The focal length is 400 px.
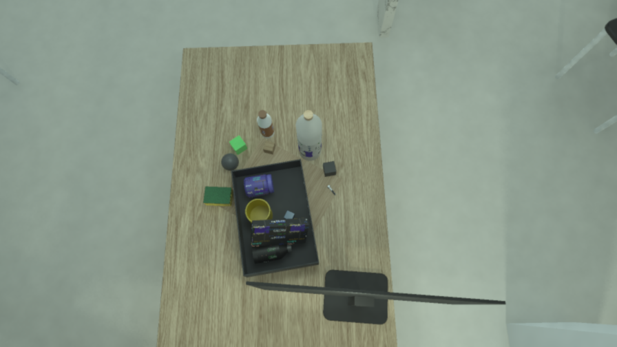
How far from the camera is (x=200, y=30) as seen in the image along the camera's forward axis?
2.527 metres

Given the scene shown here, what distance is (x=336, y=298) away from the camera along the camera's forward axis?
1384 mm

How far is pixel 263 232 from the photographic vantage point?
133.8 cm

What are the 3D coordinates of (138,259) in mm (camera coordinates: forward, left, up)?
(2090, 888, -450)

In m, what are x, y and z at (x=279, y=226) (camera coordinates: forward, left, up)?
(1.342, 0.098, -0.176)

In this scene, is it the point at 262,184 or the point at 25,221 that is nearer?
the point at 262,184

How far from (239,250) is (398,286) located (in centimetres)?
95.0

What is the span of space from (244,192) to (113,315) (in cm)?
108.8

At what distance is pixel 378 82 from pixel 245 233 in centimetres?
135.5

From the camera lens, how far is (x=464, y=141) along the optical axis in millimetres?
2257

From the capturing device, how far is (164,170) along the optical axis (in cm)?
224.1

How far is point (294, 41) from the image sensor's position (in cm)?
248.7

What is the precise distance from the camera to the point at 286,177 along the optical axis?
152.9 centimetres

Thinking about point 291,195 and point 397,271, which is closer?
point 291,195

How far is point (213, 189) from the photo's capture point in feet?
4.860

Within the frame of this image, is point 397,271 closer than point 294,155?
No

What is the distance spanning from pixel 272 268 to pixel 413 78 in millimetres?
1524
